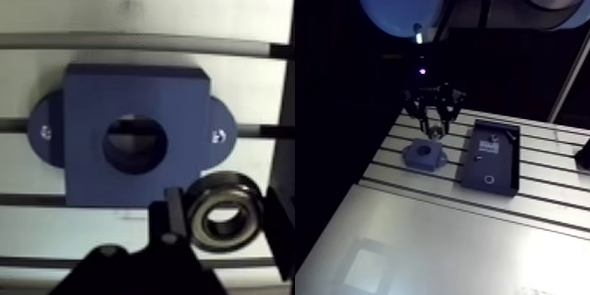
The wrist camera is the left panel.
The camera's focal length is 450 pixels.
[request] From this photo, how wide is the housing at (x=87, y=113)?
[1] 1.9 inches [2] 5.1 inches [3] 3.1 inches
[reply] 3
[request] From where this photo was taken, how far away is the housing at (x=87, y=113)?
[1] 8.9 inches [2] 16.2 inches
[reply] 1
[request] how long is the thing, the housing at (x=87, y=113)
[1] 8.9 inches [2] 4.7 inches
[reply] 2
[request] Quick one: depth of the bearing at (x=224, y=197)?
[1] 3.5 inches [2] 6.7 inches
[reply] 2
